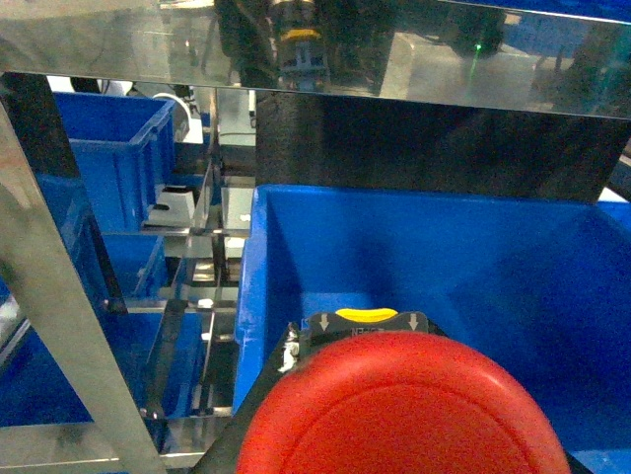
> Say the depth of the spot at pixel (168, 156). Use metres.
0.861 m.
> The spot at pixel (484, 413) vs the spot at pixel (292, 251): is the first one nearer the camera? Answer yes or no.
Yes.
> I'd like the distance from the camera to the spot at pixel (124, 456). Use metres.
0.374 m.
